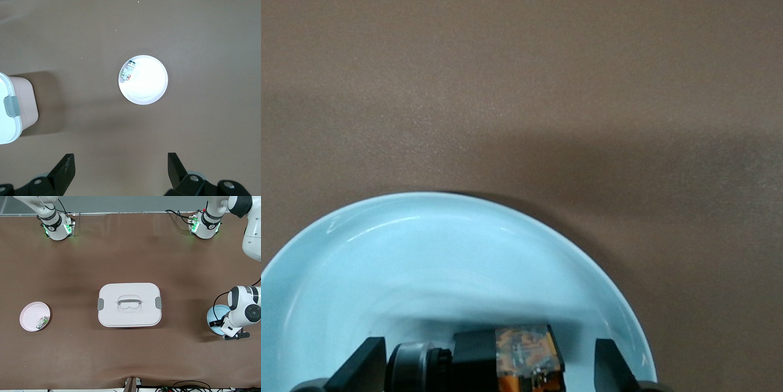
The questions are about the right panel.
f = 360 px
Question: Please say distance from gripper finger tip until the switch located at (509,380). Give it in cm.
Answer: 3.7 cm

